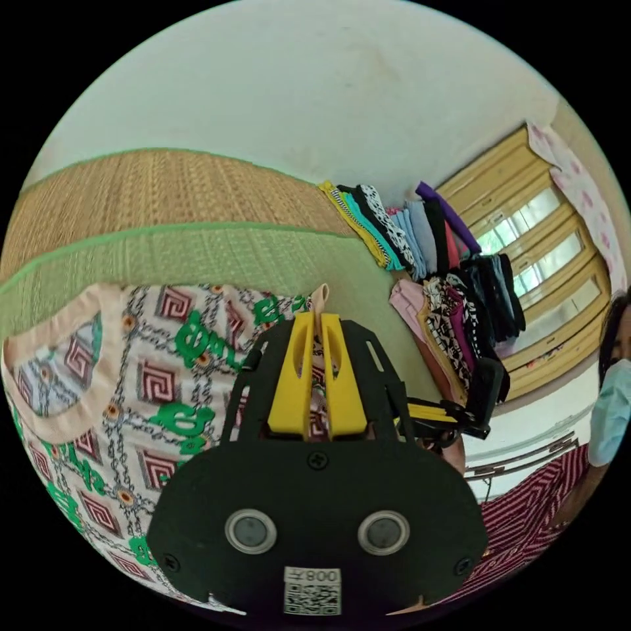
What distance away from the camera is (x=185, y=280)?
19.4 centimetres

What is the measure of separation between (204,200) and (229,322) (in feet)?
0.813

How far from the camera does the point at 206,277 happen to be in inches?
8.52

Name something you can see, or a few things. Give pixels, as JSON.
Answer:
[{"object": "floral short sleeve", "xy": [151, 367]}]

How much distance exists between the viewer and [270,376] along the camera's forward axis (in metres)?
0.079

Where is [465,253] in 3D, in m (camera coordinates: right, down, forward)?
(0.776, -0.367, 0.768)

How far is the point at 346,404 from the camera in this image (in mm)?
70

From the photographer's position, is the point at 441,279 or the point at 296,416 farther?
the point at 441,279

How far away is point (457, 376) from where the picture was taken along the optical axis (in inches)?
18.36

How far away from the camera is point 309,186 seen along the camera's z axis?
56.4cm

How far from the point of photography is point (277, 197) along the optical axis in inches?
15.92

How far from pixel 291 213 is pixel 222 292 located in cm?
30.6

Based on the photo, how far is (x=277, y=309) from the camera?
0.889ft

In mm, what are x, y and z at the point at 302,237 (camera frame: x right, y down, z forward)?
(-41, -192, 394)

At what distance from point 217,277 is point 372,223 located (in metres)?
0.578

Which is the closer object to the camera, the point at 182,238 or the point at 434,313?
the point at 182,238

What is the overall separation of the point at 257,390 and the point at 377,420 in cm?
5.0

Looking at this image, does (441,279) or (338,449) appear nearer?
(338,449)
